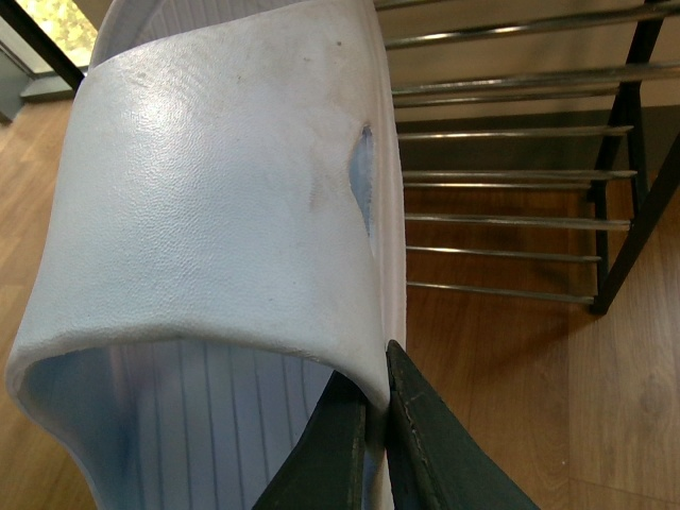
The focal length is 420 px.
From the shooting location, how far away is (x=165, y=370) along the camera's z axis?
132 millimetres

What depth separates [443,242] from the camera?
2.046 feet

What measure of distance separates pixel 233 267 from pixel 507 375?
50.2cm

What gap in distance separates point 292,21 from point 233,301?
0.071m

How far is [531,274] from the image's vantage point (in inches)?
22.11

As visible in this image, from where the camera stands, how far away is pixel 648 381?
45.5 centimetres

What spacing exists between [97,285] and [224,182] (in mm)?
28

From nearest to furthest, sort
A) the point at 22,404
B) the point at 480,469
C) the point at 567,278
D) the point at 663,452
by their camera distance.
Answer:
the point at 480,469, the point at 22,404, the point at 663,452, the point at 567,278

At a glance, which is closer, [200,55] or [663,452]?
[200,55]

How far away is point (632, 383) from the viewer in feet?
1.505

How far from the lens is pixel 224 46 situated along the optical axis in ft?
0.306

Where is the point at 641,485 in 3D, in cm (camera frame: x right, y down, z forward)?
(29.5, 22.1, 41.2)

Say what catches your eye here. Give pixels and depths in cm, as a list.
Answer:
- pale slide sandal [224,181]: 7.7 cm

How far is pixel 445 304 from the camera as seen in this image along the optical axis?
1.874 feet

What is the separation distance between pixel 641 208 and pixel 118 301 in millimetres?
433

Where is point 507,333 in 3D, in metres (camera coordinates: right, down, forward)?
(0.209, 0.091, 0.529)

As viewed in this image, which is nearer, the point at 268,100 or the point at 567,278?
the point at 268,100

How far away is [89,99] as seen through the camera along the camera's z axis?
0.315 ft
